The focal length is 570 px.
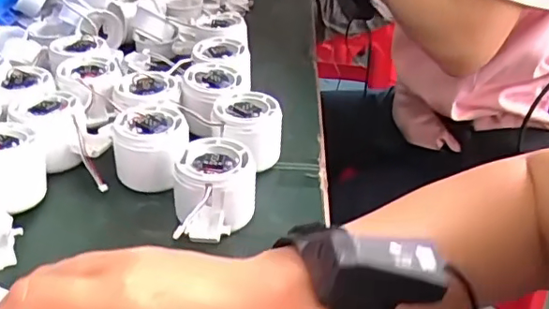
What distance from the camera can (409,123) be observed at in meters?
0.82

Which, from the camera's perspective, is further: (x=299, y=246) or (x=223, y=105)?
(x=223, y=105)

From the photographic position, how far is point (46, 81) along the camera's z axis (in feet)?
1.60

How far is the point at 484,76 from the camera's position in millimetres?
682

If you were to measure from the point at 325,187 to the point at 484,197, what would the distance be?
0.14 metres

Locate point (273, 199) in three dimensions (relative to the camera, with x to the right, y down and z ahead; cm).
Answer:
(-0.1, 3.6, 45.1)

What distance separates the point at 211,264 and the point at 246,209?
0.11 meters

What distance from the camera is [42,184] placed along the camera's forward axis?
0.43m

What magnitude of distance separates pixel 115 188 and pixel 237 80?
149 mm

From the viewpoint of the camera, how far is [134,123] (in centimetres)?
43.9

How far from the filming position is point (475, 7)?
23.55 inches

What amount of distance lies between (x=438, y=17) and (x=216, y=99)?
0.29m

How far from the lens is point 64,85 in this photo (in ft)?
1.61

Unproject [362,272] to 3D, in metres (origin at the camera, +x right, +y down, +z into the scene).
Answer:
(0.039, 0.053, 0.257)

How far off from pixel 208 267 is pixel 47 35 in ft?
1.50

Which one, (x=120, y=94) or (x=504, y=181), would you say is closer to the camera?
(x=504, y=181)

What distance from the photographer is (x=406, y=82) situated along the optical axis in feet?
2.68

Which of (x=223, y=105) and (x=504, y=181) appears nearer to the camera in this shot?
(x=504, y=181)

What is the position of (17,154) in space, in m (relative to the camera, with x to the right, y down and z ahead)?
(-0.184, 0.000, 0.401)

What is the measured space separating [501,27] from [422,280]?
16.57 inches

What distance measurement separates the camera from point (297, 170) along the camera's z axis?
48.4 cm

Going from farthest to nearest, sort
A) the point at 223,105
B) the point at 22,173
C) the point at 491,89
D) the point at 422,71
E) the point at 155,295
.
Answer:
the point at 422,71
the point at 491,89
the point at 223,105
the point at 22,173
the point at 155,295

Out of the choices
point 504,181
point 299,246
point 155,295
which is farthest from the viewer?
point 504,181
